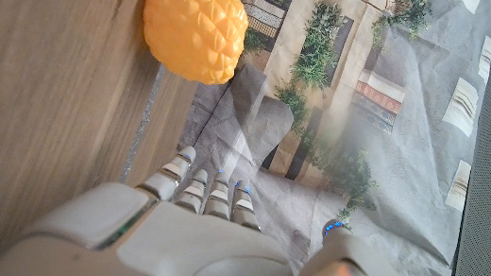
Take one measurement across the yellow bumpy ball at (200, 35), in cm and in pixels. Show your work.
True span ≈ 9.0 cm
Edge pixels: (143, 35), (244, 35)
Span in pixels = 244 - 143 = 101 px
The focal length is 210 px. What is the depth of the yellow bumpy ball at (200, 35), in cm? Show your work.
Depth = focal length * true span / span in pixels = 210 * 9.0 / 101 = 18.7 cm
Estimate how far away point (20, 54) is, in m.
0.10
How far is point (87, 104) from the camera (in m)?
0.15
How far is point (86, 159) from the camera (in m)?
0.17
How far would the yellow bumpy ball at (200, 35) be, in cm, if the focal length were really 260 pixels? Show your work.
Depth = focal length * true span / span in pixels = 260 * 9.0 / 101 = 23.2 cm
